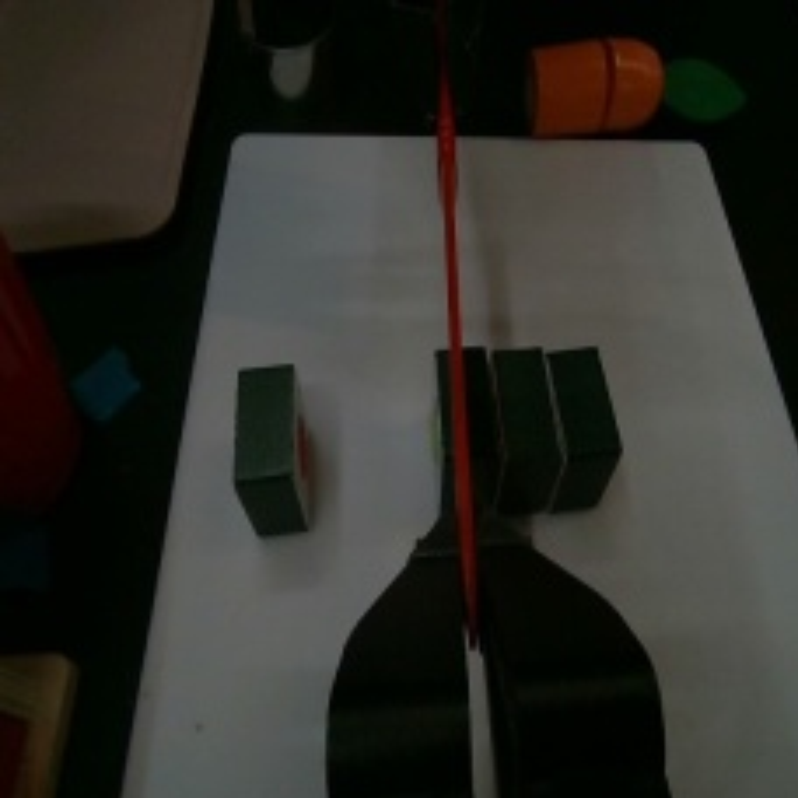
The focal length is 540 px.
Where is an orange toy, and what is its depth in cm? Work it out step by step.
Location: (593, 78)
Edges: (530, 89), (663, 89)
Apparent size = 663 - 530 = 133 px
True size ≈ 7.8 cm
Depth = focal length × true size / apparent size = 540 × 7.8 / 133 = 31.7 cm
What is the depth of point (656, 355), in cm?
25.9
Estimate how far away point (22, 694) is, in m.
0.186
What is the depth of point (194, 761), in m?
0.184
